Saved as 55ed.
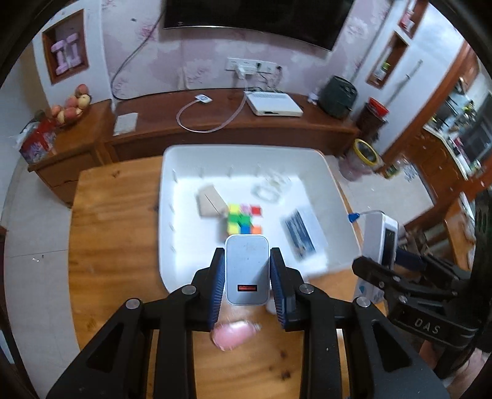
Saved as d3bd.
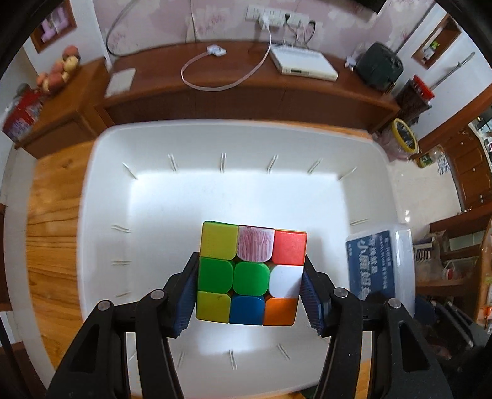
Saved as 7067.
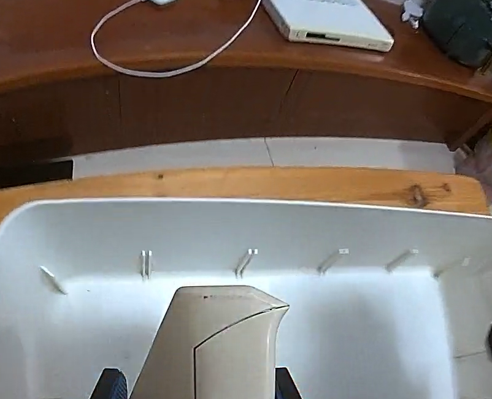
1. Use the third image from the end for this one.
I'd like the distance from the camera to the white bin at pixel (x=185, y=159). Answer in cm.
It's roughly 32.3 cm from the lens.
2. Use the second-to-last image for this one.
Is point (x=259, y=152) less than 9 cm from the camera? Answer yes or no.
no
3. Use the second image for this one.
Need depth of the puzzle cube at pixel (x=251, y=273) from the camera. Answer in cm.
Roughly 8.6 cm.
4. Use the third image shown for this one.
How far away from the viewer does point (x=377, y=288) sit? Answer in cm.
25.7 cm.
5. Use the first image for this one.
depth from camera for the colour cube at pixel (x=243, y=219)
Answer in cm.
It's 29.3 cm away.
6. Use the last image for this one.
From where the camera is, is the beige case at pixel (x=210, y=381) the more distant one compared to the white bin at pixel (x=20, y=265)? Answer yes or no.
no
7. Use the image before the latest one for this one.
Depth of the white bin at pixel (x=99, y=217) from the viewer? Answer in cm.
It's 14.0 cm away.
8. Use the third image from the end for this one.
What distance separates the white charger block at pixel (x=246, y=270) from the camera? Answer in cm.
Estimated at 11.0 cm.
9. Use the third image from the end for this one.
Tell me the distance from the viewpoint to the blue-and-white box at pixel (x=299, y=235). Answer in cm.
Somewhere near 32.3 cm.
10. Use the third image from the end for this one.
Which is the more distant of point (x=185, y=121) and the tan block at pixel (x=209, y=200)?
Point (x=185, y=121) is deeper.
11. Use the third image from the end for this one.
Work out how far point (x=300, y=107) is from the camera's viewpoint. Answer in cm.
Estimated at 115.0 cm.
